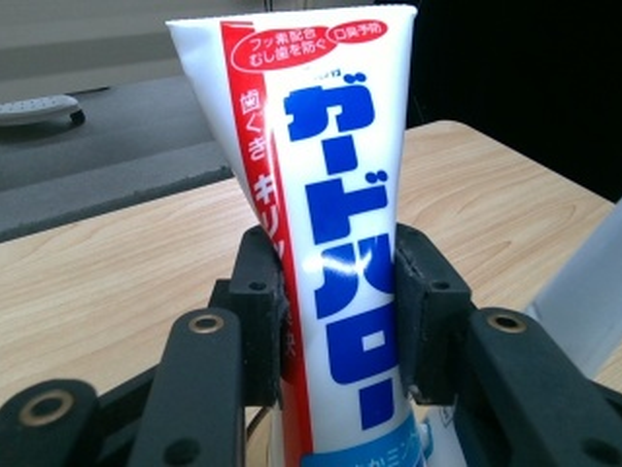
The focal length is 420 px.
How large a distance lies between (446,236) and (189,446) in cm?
31.9

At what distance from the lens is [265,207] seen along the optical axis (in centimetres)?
8.5

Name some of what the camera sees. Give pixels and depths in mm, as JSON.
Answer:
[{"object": "white toothpaste tube", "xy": [331, 195], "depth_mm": 85}]

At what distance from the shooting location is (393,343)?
0.292ft

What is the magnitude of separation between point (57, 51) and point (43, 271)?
97.1 cm

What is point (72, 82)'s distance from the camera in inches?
41.42

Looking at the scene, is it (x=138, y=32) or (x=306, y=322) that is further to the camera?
(x=138, y=32)

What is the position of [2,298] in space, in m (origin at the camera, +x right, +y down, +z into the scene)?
(-0.195, 0.041, 0.252)

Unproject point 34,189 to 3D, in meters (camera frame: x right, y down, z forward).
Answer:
(-0.826, -0.131, 1.196)

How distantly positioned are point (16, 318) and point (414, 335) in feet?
0.845

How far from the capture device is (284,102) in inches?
3.25

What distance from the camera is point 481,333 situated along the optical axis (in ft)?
0.226

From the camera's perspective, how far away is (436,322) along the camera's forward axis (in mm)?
78

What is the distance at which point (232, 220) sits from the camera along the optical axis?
0.331 metres

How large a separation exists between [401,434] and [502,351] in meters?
0.037

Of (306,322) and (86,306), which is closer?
(306,322)

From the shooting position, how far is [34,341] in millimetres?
233
